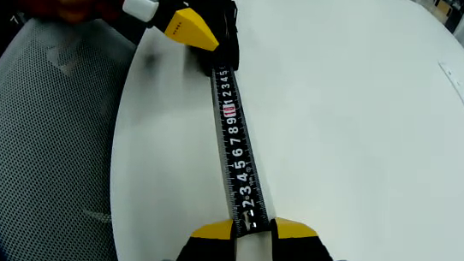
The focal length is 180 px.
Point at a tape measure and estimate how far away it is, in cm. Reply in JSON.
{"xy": [246, 200], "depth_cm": 12.0}
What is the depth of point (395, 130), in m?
0.155
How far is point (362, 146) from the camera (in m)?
0.150
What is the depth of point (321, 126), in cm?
16.1
